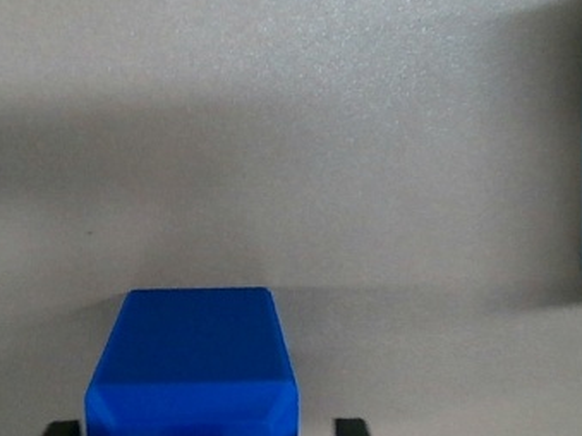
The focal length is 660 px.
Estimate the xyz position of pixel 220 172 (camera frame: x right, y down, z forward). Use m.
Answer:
(-0.021, -0.014, 0.199)

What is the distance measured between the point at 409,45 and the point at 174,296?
0.103 m

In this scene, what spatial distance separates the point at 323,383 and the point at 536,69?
0.390ft

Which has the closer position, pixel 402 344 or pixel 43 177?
pixel 43 177

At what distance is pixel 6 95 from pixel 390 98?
0.114 m

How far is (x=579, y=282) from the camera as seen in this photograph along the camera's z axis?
0.221 metres

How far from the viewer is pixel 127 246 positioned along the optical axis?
0.201 m

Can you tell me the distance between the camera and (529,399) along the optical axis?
22.7cm

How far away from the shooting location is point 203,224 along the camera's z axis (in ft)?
0.663

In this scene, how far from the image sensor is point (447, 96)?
0.203 meters

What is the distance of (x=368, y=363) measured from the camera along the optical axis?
0.218 m

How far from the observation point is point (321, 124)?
0.656 feet

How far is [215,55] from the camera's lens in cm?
19.2

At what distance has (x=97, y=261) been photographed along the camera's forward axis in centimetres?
20.0

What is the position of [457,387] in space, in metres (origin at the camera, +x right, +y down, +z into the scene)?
(0.055, 0.056, 0.223)

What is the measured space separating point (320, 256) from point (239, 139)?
44 millimetres

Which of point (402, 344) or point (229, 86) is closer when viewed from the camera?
point (229, 86)

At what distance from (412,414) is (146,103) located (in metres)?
0.133

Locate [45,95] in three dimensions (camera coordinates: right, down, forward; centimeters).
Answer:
(-7.2, -3.6, 18.9)

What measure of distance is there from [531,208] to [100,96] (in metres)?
0.138
